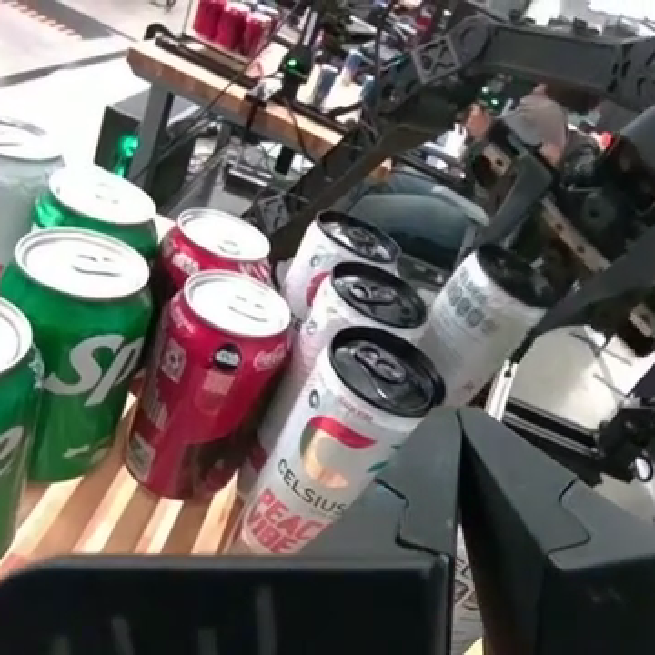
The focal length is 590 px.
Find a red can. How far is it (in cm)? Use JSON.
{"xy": [222, 344], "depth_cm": 27.9}
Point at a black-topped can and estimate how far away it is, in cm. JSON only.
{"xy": [372, 392], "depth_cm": 23.3}
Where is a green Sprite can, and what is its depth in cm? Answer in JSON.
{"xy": [93, 201], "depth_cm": 31.1}
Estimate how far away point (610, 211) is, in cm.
37.4
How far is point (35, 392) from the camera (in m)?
0.22
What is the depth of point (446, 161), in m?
2.03
